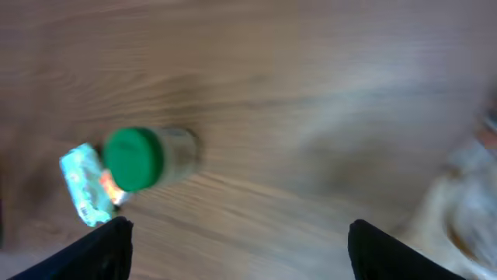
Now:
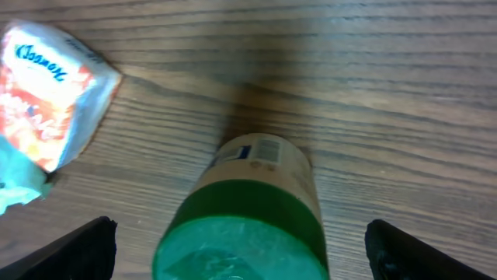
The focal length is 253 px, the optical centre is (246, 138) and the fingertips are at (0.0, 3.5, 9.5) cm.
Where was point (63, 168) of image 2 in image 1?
[123, 205]
